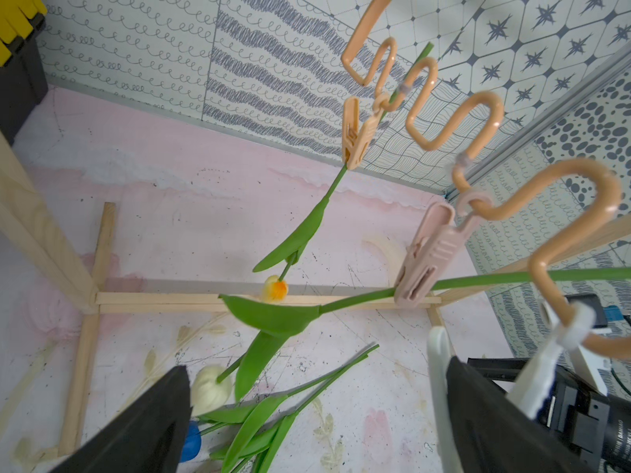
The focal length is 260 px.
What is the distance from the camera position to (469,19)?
47.6 centimetres

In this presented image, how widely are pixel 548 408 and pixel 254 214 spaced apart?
466 millimetres

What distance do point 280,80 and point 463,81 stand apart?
1.326 ft

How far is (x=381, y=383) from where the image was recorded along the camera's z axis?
460 millimetres

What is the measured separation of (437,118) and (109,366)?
2.514 feet

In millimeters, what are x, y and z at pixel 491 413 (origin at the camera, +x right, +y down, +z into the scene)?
(49, 46, 74)

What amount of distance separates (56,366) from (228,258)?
0.223 metres

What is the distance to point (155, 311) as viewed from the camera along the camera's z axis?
358mm

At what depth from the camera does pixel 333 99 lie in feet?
1.873

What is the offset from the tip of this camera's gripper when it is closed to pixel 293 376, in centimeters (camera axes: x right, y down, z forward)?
(-3.5, 14.8, 30.7)

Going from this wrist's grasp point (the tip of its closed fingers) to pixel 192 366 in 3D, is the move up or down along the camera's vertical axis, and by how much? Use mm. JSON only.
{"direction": "down", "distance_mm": 110}

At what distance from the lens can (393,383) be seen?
472 mm

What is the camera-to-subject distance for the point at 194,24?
426 millimetres

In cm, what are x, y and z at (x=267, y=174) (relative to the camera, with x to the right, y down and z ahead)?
(-10.1, -12.6, 56.6)

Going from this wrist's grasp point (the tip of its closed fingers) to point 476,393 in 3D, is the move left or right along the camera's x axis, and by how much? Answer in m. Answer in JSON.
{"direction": "right", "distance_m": 0.047}

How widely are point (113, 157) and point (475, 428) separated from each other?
541mm

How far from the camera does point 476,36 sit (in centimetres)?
50.4

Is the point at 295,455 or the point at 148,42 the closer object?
the point at 295,455

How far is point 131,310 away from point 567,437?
48.4cm

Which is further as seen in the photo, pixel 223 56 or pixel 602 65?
pixel 602 65

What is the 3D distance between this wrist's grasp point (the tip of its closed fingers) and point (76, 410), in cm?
31.5

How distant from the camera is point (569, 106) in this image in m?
0.647

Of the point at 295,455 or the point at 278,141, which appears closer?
the point at 295,455

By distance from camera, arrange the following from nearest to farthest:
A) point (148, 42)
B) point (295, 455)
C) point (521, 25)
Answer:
point (295, 455), point (148, 42), point (521, 25)

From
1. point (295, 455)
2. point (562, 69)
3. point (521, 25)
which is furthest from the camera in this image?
point (562, 69)

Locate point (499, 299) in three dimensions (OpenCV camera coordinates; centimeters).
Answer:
(53.5, 17.1, 76.9)

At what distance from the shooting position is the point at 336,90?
55.6cm
